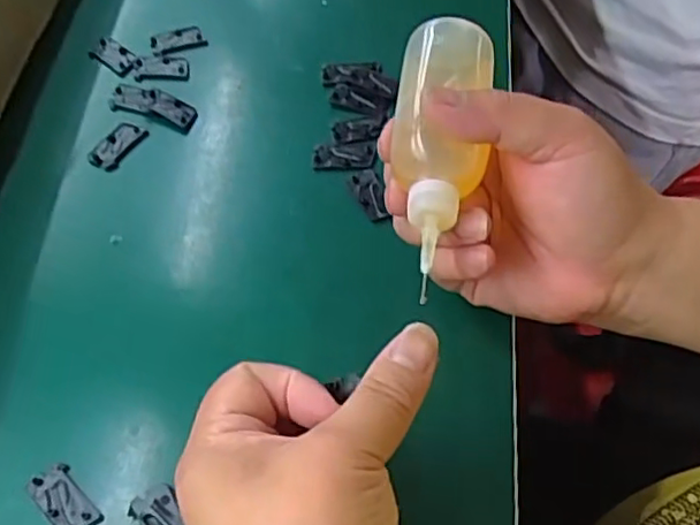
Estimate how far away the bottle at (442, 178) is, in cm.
27.9
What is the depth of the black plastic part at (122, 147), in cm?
40.7
